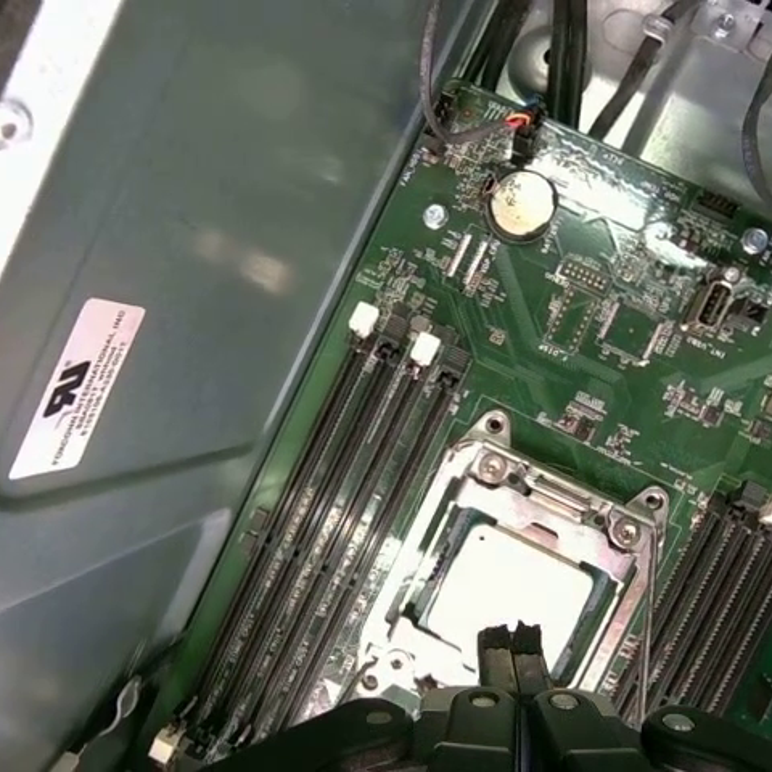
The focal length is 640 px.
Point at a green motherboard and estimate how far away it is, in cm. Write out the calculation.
Location: (563, 312)
Endpoints: (555, 674), (565, 128)
Size in pixels = √((565 - 555)² + (674 - 128)²) = 546 px
Physical size ≈ 17.3 cm
Distance from the camera = focal length × physical size / size in pixels = 640 × 17.3 / 546 = 20.3 cm
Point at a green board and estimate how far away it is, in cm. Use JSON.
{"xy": [628, 401], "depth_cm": 20.3}
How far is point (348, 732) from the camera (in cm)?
9.4
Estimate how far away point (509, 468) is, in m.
0.200
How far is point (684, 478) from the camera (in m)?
0.202
